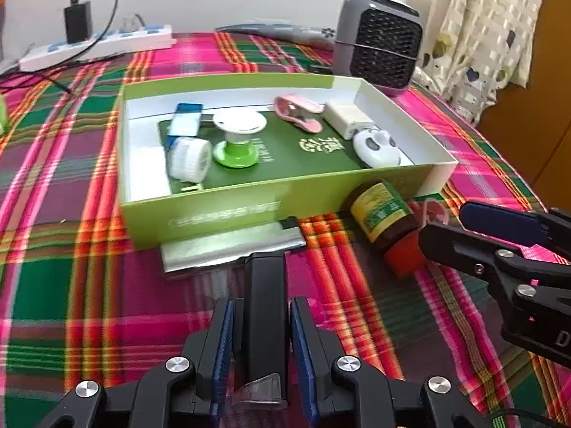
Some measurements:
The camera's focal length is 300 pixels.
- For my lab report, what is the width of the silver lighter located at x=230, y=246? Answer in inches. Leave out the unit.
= 0.7
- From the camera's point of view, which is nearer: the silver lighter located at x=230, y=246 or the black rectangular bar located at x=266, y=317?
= black rectangular bar
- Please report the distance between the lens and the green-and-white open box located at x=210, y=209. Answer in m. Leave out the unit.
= 0.145
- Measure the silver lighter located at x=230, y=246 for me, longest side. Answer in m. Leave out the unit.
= 0.074
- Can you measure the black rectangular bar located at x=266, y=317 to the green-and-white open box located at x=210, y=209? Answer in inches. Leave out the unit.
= 2.5
